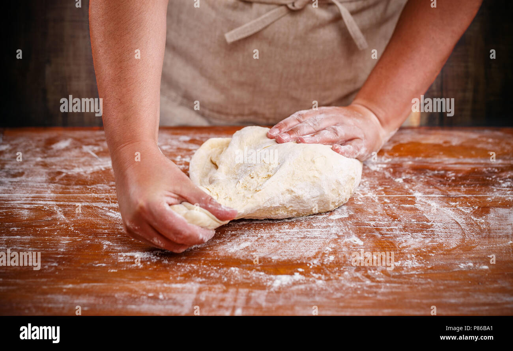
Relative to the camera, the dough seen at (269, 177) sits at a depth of 64 centimetres.
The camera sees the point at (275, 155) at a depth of 66 centimetres.
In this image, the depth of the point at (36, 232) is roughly 60 centimetres.
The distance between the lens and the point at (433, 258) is 55 centimetres.
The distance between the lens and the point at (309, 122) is 71 centimetres.
